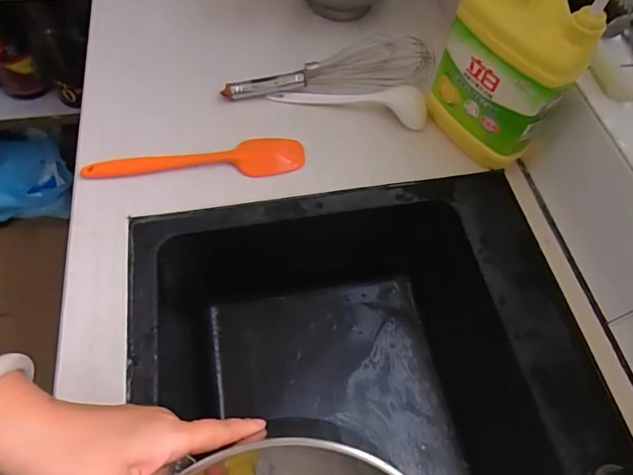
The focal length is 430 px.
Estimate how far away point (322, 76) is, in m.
0.580
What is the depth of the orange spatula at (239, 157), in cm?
53.0
